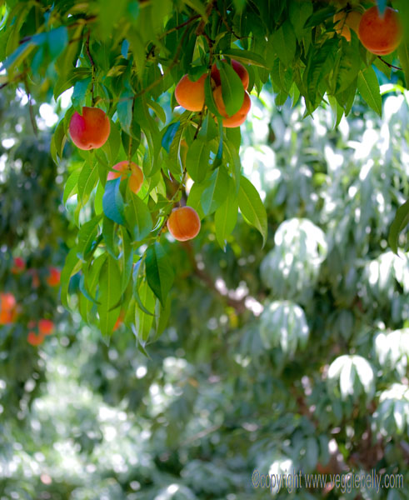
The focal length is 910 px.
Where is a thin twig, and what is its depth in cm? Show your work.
Position in the image: (92, 66)
Edge pixels: (88, 30), (94, 104)
Size in pixels = √((94 − 88)² + (104 − 30)²) = 74 px
Actual size ≈ 11.5 cm
Depth = focal length × actual size / size in pixels = 910 × 11.5 / 74 = 141.4 cm
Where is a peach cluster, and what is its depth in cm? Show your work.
Position in the image: (197, 94)
Edge pixels: (175, 89), (249, 99)
Size in pixels = √((249 − 175)² + (99 − 89)²) = 75 px
Actual size ≈ 11.6 cm
Depth = focal length × actual size / size in pixels = 910 × 11.6 / 75 = 140.7 cm
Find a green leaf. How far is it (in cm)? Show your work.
Position in the image: (108, 295)
Edge pixels: (106, 336), (111, 256)
Size in pixels = √((111 − 106)² + (336 − 256)²) = 80 px
Actual size ≈ 12.4 cm
Depth = focal length × actual size / size in pixels = 910 × 12.4 / 80 = 141.1 cm
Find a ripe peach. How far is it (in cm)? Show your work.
Position in the image: (380, 31)
Edge pixels: (375, 5), (383, 55)
Size in pixels = √((383 − 375)² + (55 − 5)²) = 51 px
Actual size ≈ 7.5 cm
Depth = focal length × actual size / size in pixels = 910 × 7.5 / 51 = 133.8 cm
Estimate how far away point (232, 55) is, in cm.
142.2
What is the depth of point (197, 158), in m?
1.421
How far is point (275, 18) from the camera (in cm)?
145.5
